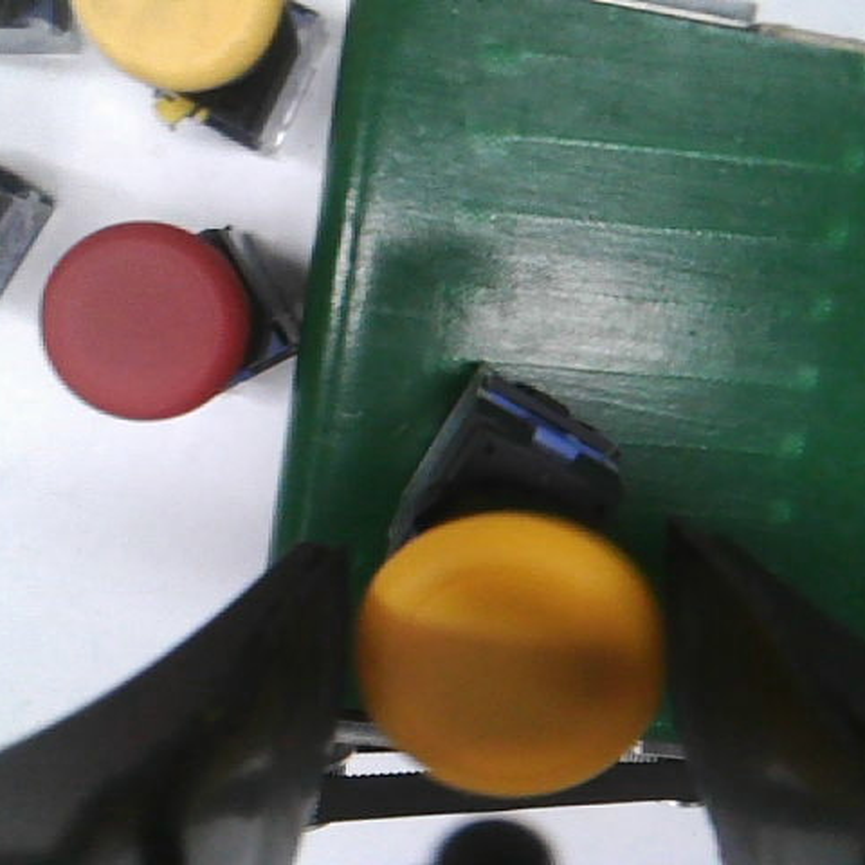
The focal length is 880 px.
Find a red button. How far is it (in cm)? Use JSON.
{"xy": [145, 307], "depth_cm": 16.7}
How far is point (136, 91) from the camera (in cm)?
23.4
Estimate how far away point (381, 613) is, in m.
0.115
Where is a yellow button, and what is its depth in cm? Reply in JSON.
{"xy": [512, 629], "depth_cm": 11.3}
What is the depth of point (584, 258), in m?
0.179
